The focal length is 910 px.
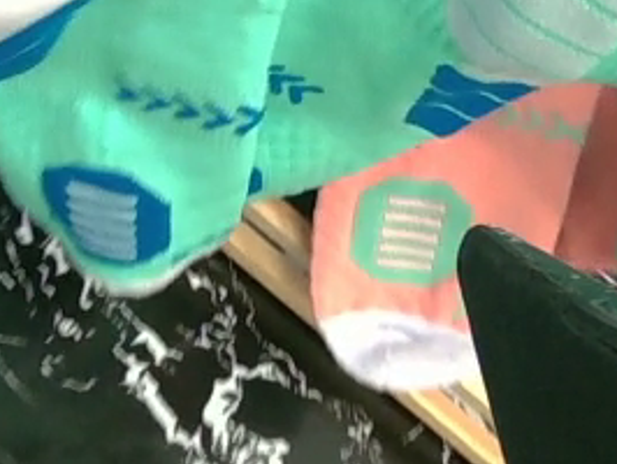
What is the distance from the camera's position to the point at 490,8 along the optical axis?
0.191 m

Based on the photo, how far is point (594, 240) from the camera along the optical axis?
323 mm

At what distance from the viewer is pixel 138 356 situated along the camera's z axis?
38.7 centimetres

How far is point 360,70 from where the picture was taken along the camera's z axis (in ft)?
0.742

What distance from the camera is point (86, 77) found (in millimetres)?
218

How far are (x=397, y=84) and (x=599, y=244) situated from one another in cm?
12.8

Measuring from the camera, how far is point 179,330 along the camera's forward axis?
1.314 ft

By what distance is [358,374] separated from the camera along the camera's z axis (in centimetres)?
37.7

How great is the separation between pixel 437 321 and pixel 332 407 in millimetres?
76

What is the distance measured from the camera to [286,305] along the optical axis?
1.417ft

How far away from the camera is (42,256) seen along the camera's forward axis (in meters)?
0.380

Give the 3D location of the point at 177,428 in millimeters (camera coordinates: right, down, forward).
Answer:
(-56, 81, 385)

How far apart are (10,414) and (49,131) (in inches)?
6.34

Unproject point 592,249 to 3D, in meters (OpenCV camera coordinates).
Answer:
(0.097, 0.005, 0.325)

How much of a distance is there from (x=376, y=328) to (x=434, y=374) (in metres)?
0.029

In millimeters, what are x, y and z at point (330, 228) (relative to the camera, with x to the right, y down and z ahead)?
(8, -2, 371)

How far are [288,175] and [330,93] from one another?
4.0 centimetres
